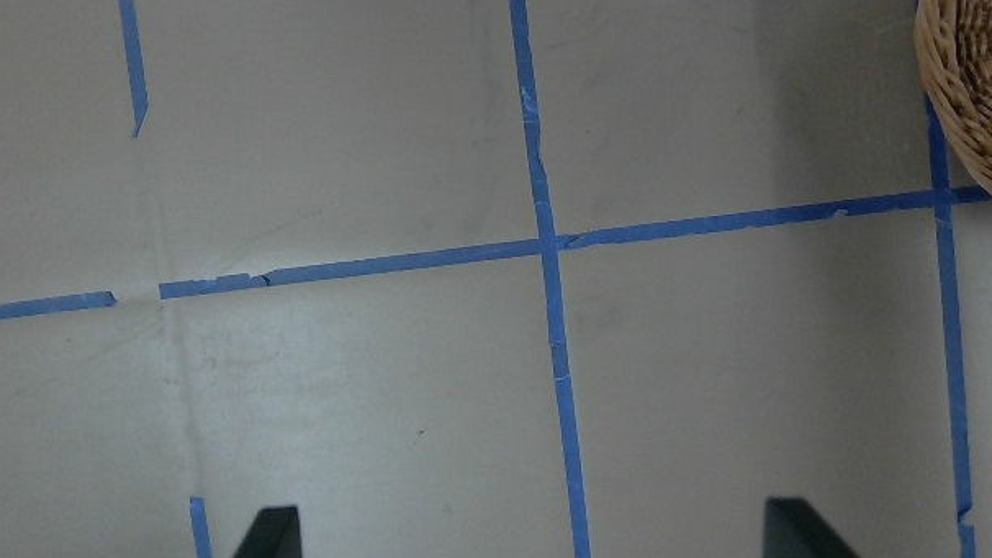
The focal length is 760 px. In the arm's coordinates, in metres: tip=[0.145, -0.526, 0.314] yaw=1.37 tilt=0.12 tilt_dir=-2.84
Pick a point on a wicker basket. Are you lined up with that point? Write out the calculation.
Wicker basket: pixel (953, 20)
Spot straight below the gripper: (523, 335)
Error right in the image ≈ 0.221 m
Error up in the image ≈ 0.164 m
Image right, in the arm's axes = (cos(yaw), sin(yaw)) = (cos(1.37), sin(1.37)) = (0.199, 0.980)
Image up, in the arm's axes = (-sin(yaw), cos(yaw)) = (-0.980, 0.199)
Move = error right × image right + error up × image up = 0.221 × (0.199, 0.980) + 0.164 × (-0.980, 0.199) = (-0.117, 0.249) m
Target = tip + move = (0.145, -0.526) + (-0.117, 0.249) = (0.028, -0.277) m
Length of the move = √((-0.117)² + 0.249²) = 0.275 m
Lined up (within 0.02 m)? 0.275 ≥ 0.02, so no
